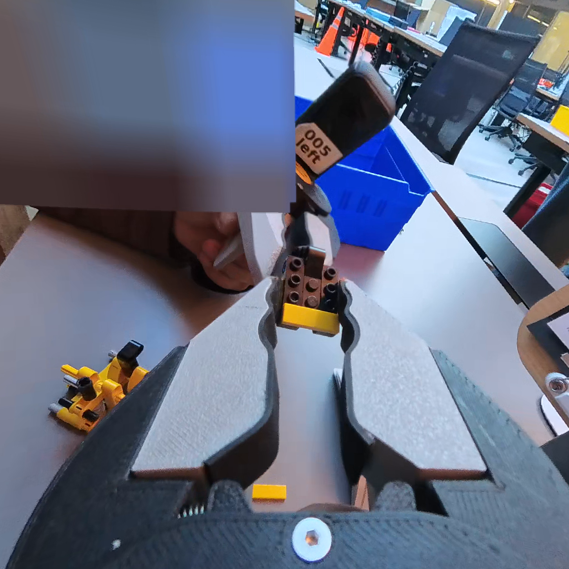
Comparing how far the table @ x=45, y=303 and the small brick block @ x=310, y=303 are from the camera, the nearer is the small brick block.
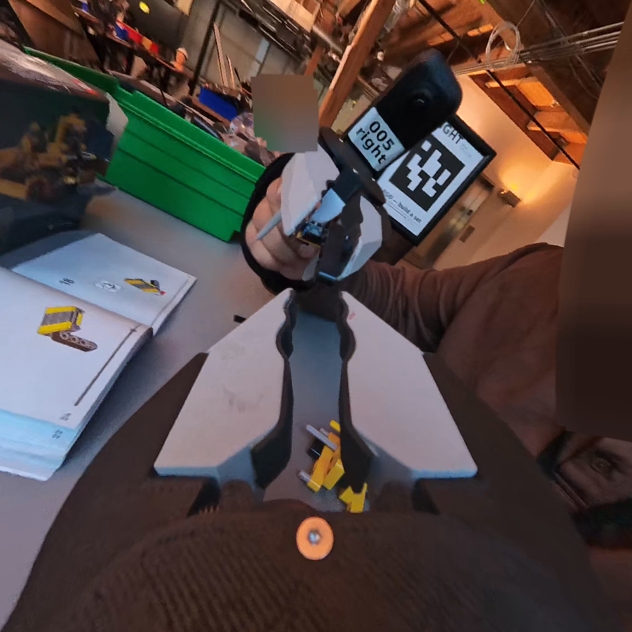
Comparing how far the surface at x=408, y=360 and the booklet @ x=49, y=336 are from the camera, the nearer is the surface at x=408, y=360.
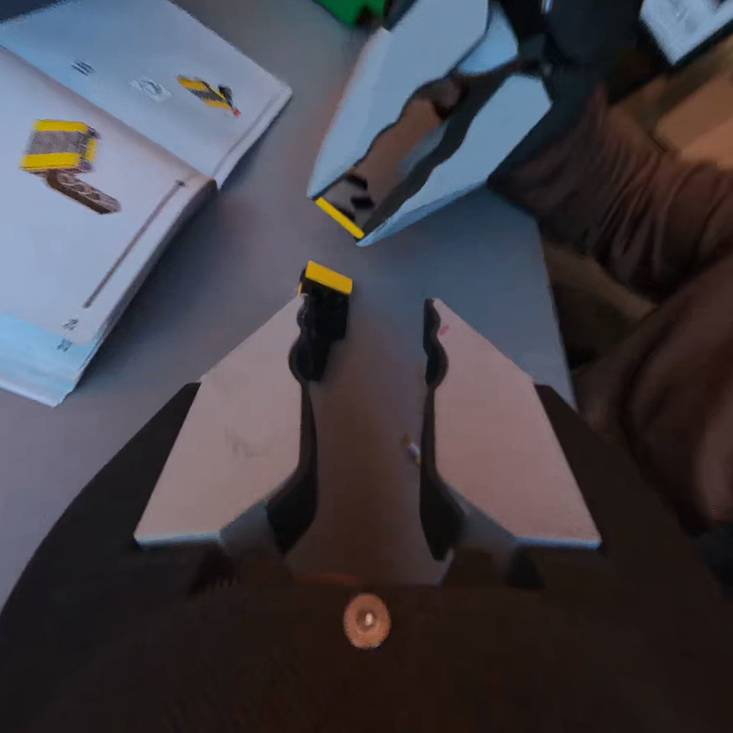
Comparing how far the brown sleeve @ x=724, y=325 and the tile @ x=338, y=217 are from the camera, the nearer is the tile.
